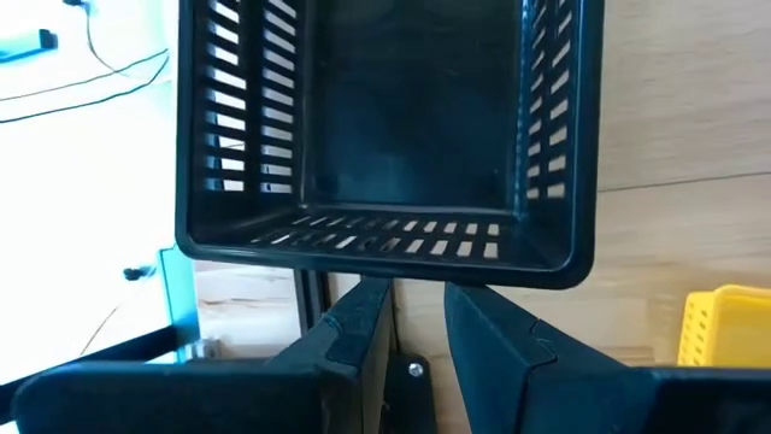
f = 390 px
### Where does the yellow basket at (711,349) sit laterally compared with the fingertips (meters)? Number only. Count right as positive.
0.17

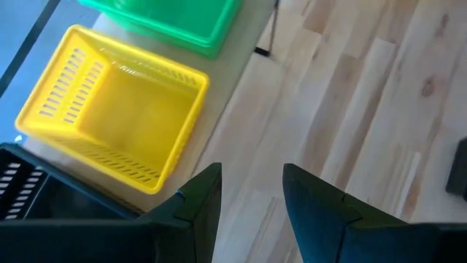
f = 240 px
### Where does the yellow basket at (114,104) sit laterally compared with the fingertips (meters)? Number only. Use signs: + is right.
-0.15

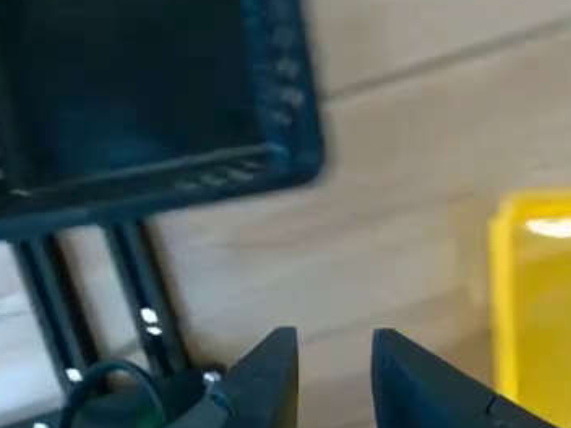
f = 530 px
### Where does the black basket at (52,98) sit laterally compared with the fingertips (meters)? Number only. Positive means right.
-0.15

